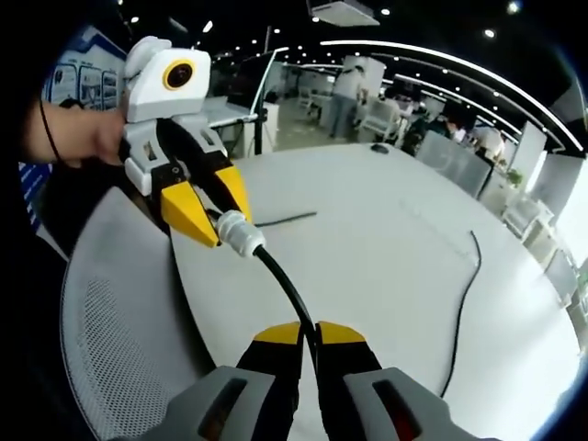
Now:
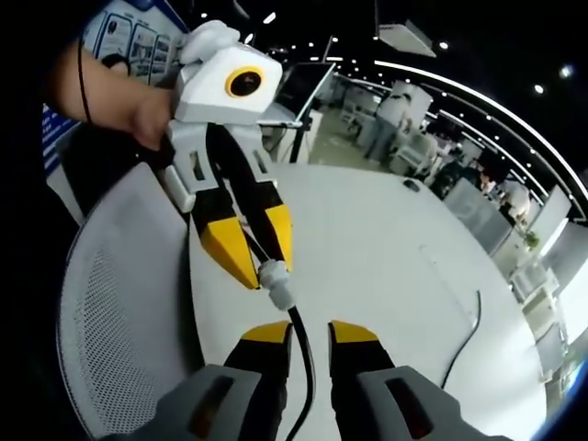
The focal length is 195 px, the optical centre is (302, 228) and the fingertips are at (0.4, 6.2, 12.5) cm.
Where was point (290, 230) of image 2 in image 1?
[244, 186]
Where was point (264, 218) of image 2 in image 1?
[215, 179]
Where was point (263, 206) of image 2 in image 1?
[213, 169]
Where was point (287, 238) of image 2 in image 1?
[241, 193]
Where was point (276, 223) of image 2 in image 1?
[227, 181]
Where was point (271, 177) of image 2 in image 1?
[219, 147]
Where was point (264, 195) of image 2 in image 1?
[213, 161]
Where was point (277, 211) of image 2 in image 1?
[227, 172]
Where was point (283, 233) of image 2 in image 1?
[236, 189]
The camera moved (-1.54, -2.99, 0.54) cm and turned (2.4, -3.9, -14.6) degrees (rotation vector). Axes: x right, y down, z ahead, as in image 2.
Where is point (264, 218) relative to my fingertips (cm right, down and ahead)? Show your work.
In image 1: (215, 179)
Lens distortion: too large to triangulate
Depth ≈ 13.1 cm
Right of the camera = (x - centre x) · depth / focal length = (264 - 302) · 13.1 / 195 = -2.6 cm
Down from the camera = (y - centre y) · depth / focal length = (218 - 228) · 13.1 / 195 = -0.7 cm
From the fingertips = (right, down, depth) - fingertips = (-2.6, -0.7, 13.1) - (0.4, 6.2, 12.5) = (-3.0, -6.9, 0.6) cm
Between the fingers? no
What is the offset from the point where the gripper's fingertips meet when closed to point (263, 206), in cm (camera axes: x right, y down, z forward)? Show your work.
In image 1: (213, 169)
Lens distortion: too large to triangulate
Depth ≈ 13.2 cm
Right of the camera = (x - centre x) · depth / focal length = (263 - 302) · 13.2 / 195 = -2.6 cm
Down from the camera = (y - centre y) · depth / focal length = (206 - 228) · 13.2 / 195 = -1.5 cm
From the fingertips = (right, down, depth) - fingertips = (-2.6, -1.5, 13.2) - (0.4, 6.2, 12.5) = (-3.0, -7.7, 0.7) cm
Between the fingers? no
